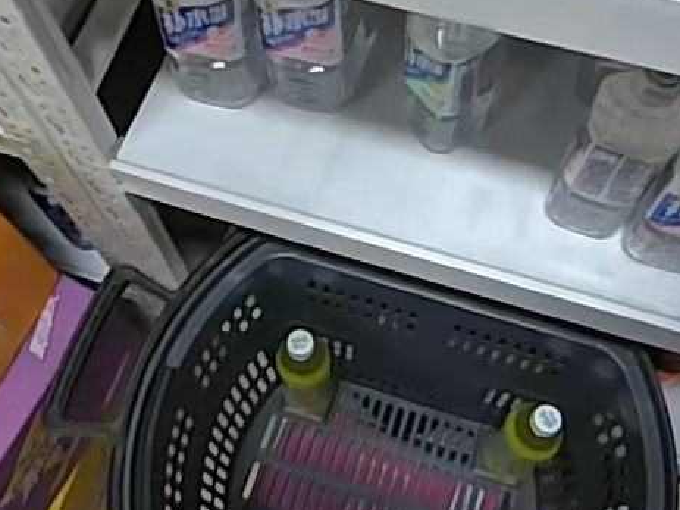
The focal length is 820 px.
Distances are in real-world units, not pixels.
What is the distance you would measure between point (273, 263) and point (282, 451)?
1.176 ft

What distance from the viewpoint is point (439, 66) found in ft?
2.064

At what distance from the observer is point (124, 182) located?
771 millimetres

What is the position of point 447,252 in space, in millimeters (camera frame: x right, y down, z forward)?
(95, -3, 729)

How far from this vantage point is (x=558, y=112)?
0.759 metres

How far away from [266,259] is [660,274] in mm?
377

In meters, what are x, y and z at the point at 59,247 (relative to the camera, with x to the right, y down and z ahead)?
(-0.416, -0.011, 1.212)

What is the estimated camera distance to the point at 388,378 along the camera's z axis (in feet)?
3.727

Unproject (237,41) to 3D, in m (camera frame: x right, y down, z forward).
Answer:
(-0.086, -0.177, 0.674)

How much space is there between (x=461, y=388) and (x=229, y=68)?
1.882 feet

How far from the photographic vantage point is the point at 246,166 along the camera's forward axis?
77.4 cm

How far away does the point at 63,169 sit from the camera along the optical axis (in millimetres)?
804

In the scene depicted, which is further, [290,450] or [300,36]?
[290,450]

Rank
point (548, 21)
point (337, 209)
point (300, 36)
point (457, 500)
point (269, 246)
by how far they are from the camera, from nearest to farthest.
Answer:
point (548, 21) < point (300, 36) < point (337, 209) < point (269, 246) < point (457, 500)

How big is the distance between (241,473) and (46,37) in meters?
0.672

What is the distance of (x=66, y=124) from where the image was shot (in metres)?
0.698

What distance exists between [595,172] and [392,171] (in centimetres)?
19.7

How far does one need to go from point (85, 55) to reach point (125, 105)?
0.077 m

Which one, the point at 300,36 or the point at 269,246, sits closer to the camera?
the point at 300,36

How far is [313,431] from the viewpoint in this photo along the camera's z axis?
1.121 meters

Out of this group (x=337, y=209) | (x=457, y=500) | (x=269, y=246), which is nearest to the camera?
(x=337, y=209)

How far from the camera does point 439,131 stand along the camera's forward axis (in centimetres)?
71.2

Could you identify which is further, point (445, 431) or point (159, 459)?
point (445, 431)
